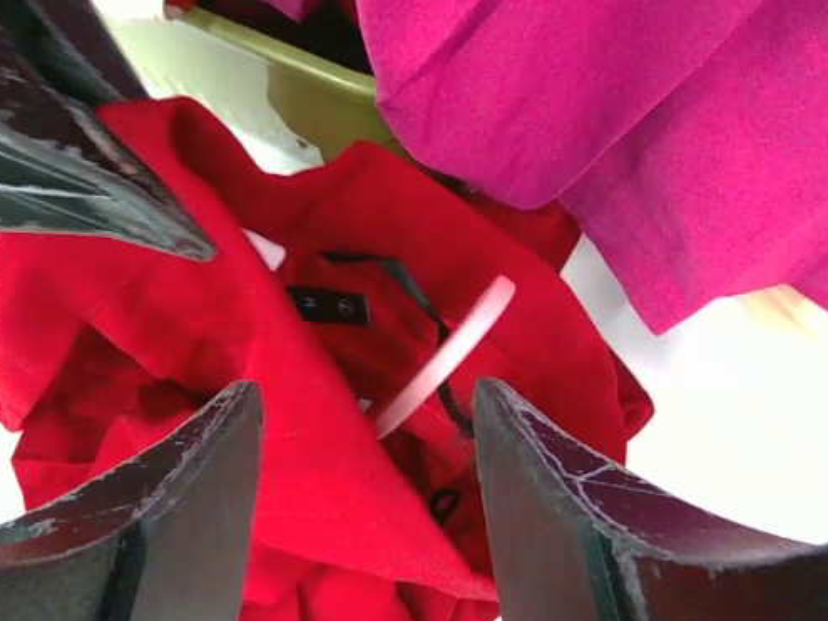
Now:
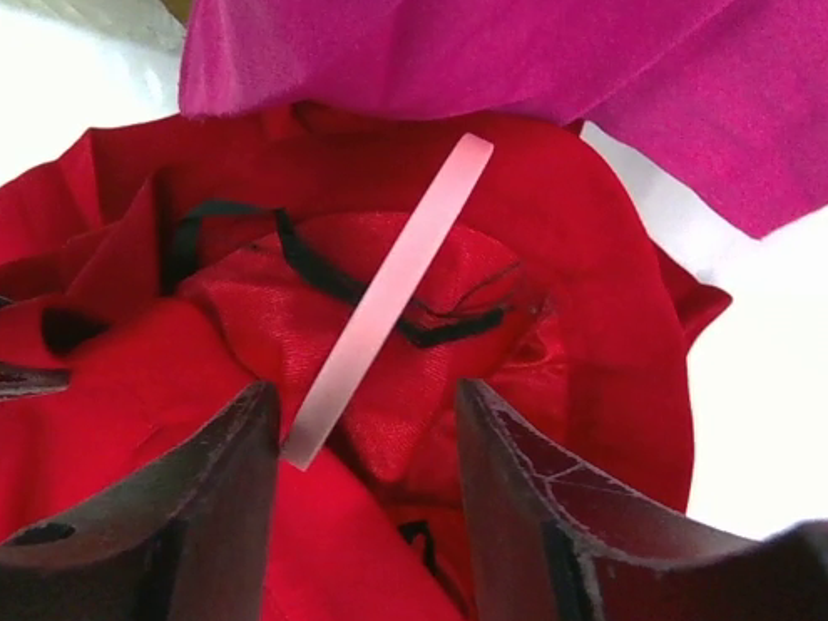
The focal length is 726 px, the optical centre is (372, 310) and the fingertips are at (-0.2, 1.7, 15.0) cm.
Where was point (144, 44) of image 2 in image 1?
[270, 143]
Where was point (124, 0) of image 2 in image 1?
[261, 109]
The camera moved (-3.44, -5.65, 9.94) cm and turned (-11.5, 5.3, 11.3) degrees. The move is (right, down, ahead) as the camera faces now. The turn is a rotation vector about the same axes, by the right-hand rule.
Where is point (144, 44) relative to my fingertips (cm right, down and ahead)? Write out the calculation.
Match in image 1: (270, 143)
Lens distortion: small
With the camera's turn undone = (270, 143) rotated by (11.5, -5.3, -11.3) degrees = (142, 9)
Disparity in y = 9 − 44 = -35 px
Pixels from centre = 9 − 310 = -301 px
Depth = (focal length × move down − pixels from centre × move ahead) / disparity = (726 × (-5.65) − (-301) × 9.94) / (-35) = (-4101.9 − (-2991.94)) / (-35) = -1109.96 / (-35) = 31.7 cm
Right of the camera = (x − centre x) × depth / focal length = (144 − 372) × 31.7 / 726 = -10.0 cm
Down from the camera = (y − centre y) × depth / focal length = (44 − 310) × 31.7 / 726 = -11.6 cm
Offset = (right, down, depth) − fingertips = (-10.0, -11.6, 31.7) − (-0.2, 1.7, 15.0) = (-9.8, -13.3, 16.7) cm
Between the fingers? no
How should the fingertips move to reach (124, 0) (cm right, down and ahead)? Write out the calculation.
Match in image 1: (261, 109)
Lens distortion: small, but the shift is too small to rely on once the turn is undone
Estimated depth ≈ 26.4 cm
Right of the camera ≈ -9.1 cm
Down from the camera ≈ -11.4 cm
Offset = (right, down, depth) − fingertips = (-9.1, -11.4, 26.4) − (-0.2, 1.7, 15.0) = (-8.9, -13.1, 11.4) cm
Between the fingers? no
